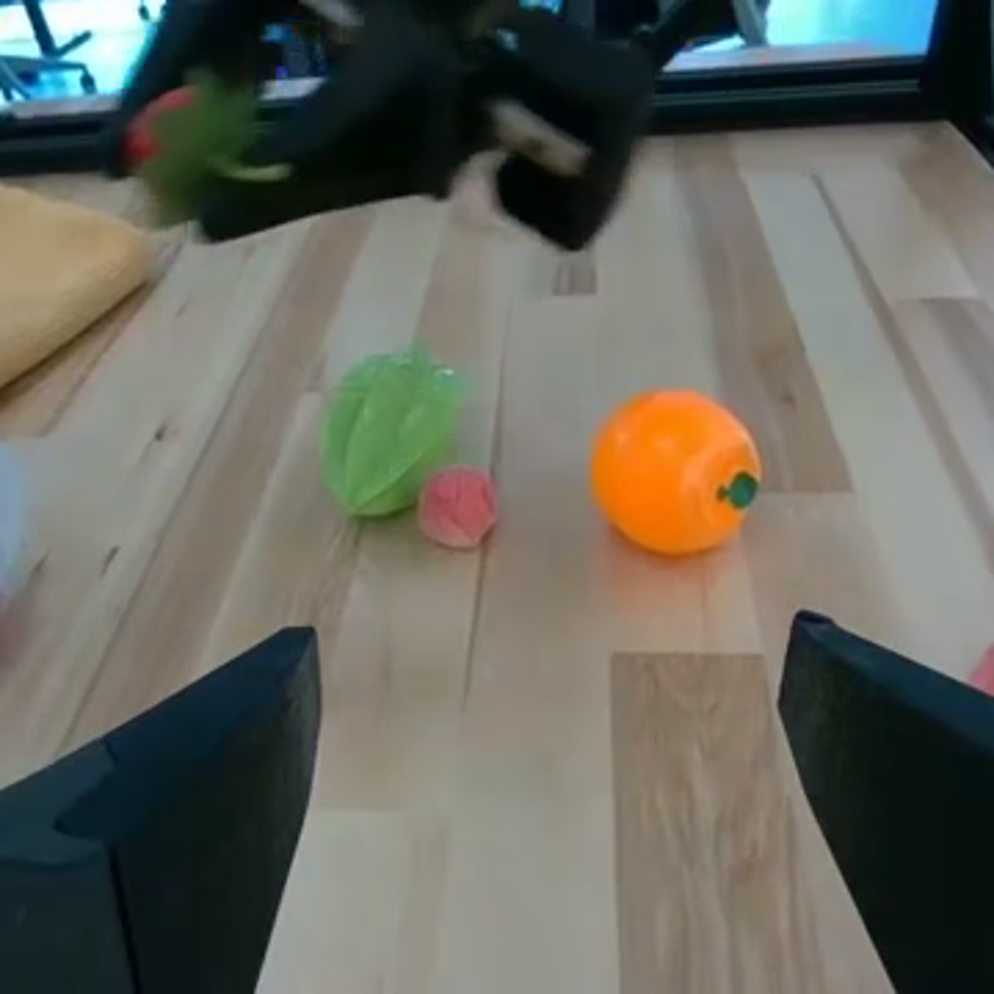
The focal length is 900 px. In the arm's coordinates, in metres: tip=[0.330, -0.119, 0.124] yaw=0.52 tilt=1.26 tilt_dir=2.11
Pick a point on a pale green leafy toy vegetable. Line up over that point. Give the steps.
Pale green leafy toy vegetable: pixel (401, 390)
Where the gripper would land: below the image
Gap right in the image ≈ -0.037 m
Gap up in the image ≈ 0.218 m
Image right, in the arm's axes = (cos(yaw), sin(yaw)) = (cos(0.52), sin(0.52)) = (0.868, 0.497)
Image up, in the arm's axes = (-sin(yaw), cos(yaw)) = (-0.497, 0.868)
Move = gap right × image right + gap up × image up = -0.037 × (0.868, 0.497) + 0.218 × (-0.497, 0.868) = (-0.140, 0.171) m
New position = tip + move = (0.330, -0.119) + (-0.140, 0.171) = (0.190, 0.052) m
Distance to move = √((-0.140)² + 0.171²) = 0.221 m
Lined up to begin with (within 0.02 m)? 0.221 ≥ 0.02, so no
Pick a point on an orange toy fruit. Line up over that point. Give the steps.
Orange toy fruit: pixel (677, 456)
Where the gripper would land: below the image
Gap right in the image ≈ 0.054 m
Gap up in the image ≈ 0.161 m
Image right, in the arm's axes = (cos(yaw), sin(yaw)) = (cos(0.52), sin(0.52)) = (0.868, 0.497)
Image up, in the arm's axes = (-sin(yaw), cos(yaw)) = (-0.497, 0.868)
Move = gap right × image right + gap up × image up = 0.054 × (0.868, 0.497) + 0.161 × (-0.497, 0.868) = (-0.033, 0.167) m
New position = tip + move = (0.330, -0.119) + (-0.033, 0.167) = (0.297, 0.048) m
Distance to move = √((-0.033)² + 0.167²) = 0.170 m
Lined up to begin with (within 0.02 m)? 0.170 ≥ 0.02, so no
